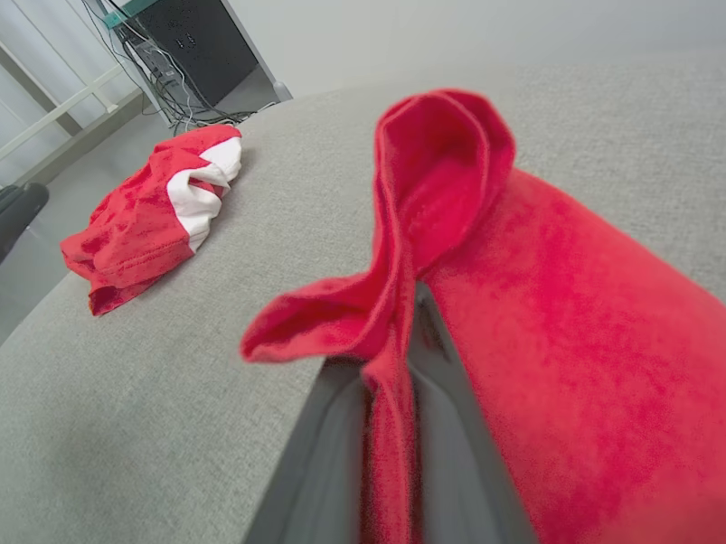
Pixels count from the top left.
Q: Figure out whether the surface at (449, 106) or the surface at (80, 95) is nearer the camera. Return JSON.
A: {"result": "surface at (449, 106)"}
Q: Can you tell me which is farther away, the surface at (492, 22) or the surface at (371, 470)? Return JSON.
A: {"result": "surface at (492, 22)"}
Q: What's the camera's distance to the surface at (429, 57)? Answer in cm. Return JSON.
A: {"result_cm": 72.8}
Q: So how far away from us is the surface at (185, 177) in this picture? Answer in cm. Return JSON.
A: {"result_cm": 33.6}
Q: Give me the range from the camera to the surface at (168, 223). Answer in cm. Return JSON.
A: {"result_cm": 33.8}
Q: Please compute the straight-line distance between the surface at (449, 106) and the surface at (492, 22). Answer in cm. Return JSON.
A: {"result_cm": 62.7}
